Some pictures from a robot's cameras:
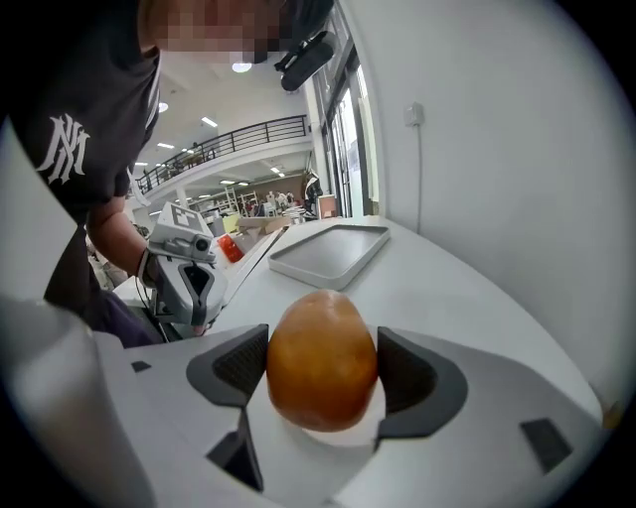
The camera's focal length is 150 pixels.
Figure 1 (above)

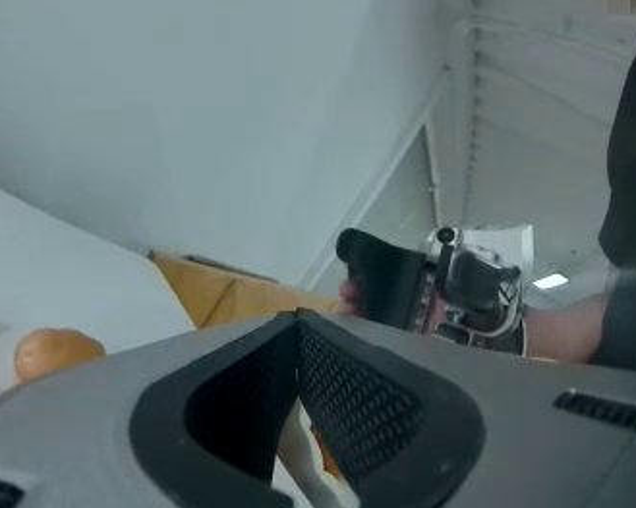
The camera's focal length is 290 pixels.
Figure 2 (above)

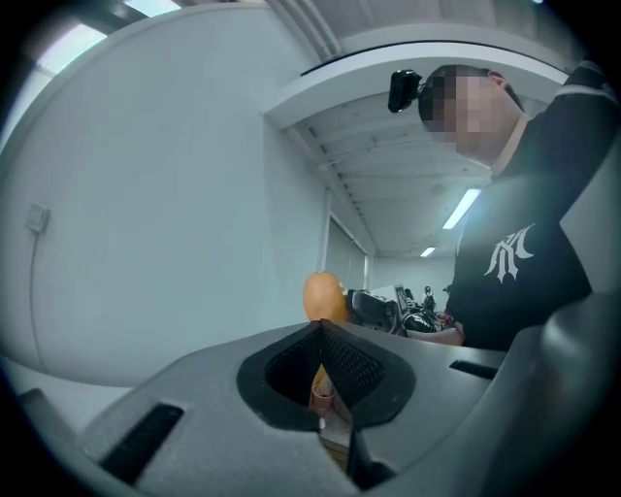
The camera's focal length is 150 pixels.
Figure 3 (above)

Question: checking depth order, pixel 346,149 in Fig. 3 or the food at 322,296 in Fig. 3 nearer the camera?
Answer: The food at 322,296 in Fig. 3, it seems.

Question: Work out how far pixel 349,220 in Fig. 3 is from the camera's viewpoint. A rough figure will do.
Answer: Its depth is about 2.66 m.

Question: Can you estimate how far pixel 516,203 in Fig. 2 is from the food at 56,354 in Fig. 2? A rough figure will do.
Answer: 3.71 m

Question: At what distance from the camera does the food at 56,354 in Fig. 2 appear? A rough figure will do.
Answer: 0.20 m.

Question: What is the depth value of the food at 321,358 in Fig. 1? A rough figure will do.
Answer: 0.07 m or so.

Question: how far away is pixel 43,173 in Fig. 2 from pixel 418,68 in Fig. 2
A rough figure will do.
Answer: Roughly 1.71 m.

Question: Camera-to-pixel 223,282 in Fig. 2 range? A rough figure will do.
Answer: That's 1.06 m.

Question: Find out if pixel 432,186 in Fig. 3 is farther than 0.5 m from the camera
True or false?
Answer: true

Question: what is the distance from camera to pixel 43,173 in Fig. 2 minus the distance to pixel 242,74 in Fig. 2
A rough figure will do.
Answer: Close to -0.21 m.

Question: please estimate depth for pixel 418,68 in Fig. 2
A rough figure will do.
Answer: Roughly 1.36 m.

